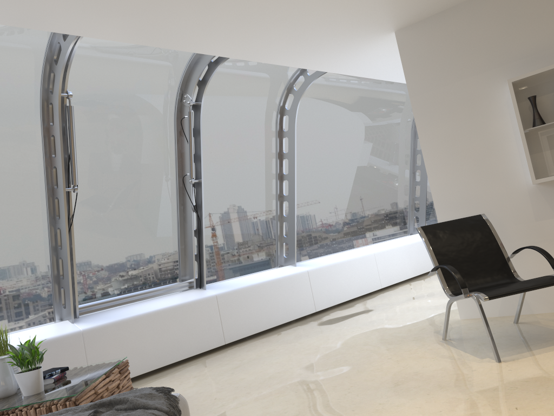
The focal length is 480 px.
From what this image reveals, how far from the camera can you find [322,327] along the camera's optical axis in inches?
220

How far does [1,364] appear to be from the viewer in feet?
10.3

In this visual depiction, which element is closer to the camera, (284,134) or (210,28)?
(210,28)

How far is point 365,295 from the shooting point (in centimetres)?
755

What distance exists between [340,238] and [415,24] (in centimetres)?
391

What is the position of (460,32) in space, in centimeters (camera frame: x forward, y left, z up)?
(447, -171, 163)

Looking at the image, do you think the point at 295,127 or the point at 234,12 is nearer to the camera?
the point at 234,12

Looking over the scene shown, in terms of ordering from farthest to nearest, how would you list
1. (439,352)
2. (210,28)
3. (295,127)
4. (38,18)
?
(295,127), (210,28), (439,352), (38,18)

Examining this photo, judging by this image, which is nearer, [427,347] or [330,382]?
[330,382]

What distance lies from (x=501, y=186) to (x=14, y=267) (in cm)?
458

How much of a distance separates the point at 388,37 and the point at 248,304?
11.1 feet

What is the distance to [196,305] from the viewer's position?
5.34 m

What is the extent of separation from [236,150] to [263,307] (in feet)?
6.67

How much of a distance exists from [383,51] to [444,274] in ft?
8.83

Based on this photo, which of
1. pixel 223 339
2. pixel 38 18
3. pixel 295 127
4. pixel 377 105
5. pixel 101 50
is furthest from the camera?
pixel 377 105

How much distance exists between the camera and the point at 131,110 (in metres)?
5.17

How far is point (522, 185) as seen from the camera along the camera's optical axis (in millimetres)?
4238

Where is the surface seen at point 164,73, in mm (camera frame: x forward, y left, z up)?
(5197, 1216, 1450)

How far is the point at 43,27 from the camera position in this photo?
11.3 feet

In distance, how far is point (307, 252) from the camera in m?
7.33

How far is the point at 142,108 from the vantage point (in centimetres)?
525

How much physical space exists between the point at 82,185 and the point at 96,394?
8.08 ft

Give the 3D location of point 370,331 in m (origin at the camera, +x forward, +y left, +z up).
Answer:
(4.89, -0.95, -1.25)
